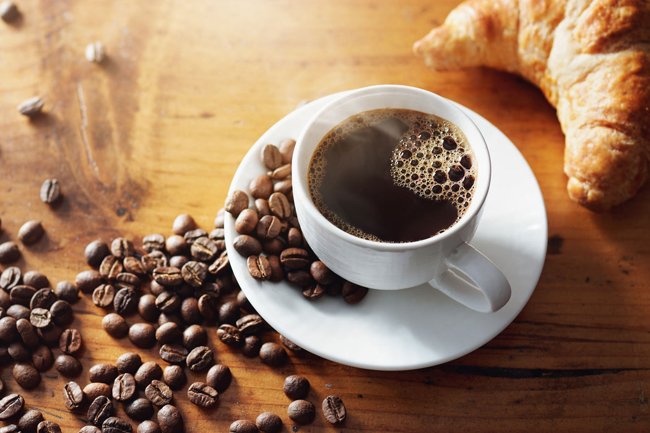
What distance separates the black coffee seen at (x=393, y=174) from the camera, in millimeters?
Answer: 355
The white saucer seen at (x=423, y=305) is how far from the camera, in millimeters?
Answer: 350
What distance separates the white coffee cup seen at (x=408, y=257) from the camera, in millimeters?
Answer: 313
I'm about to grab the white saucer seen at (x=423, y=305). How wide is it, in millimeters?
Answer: 134
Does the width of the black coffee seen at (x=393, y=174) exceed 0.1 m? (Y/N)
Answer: N
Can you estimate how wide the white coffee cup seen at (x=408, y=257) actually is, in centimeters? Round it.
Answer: 8
